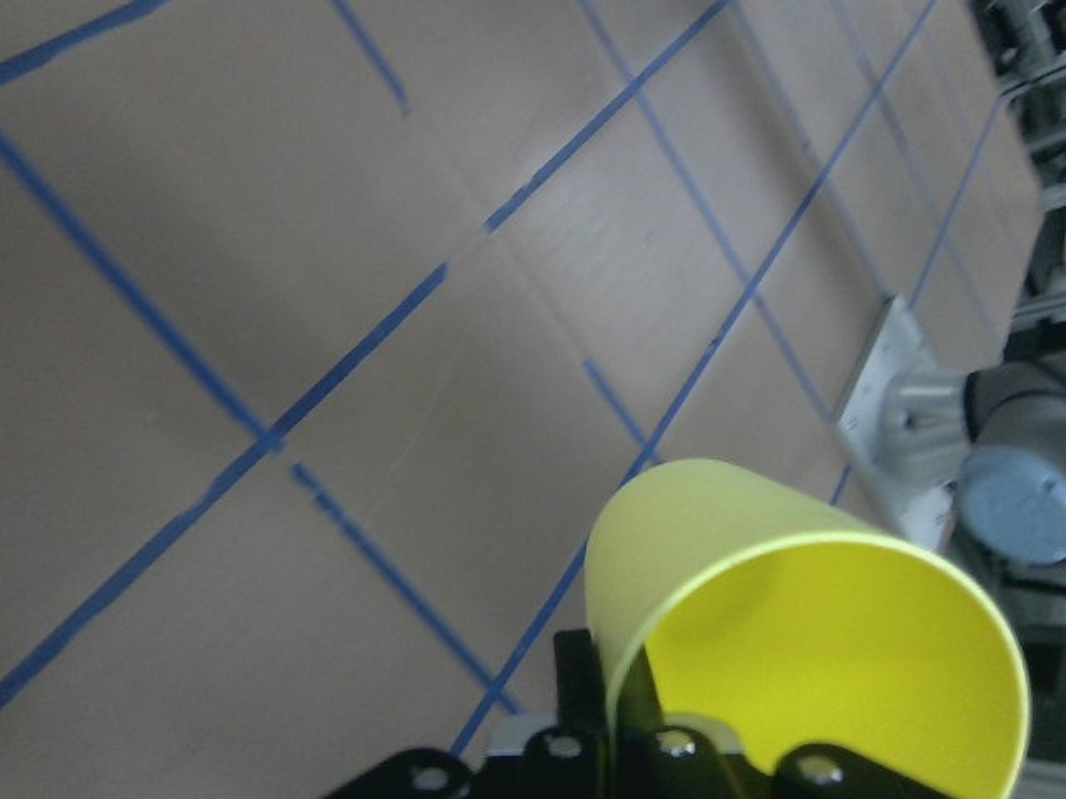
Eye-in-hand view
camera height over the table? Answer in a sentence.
The lens's height over the table is 466 mm.
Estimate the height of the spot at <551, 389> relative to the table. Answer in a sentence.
Measured up from the table, the spot at <551, 389> is at 0 mm.
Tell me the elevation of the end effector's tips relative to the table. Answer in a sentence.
The fingertips are 343 mm off the table.
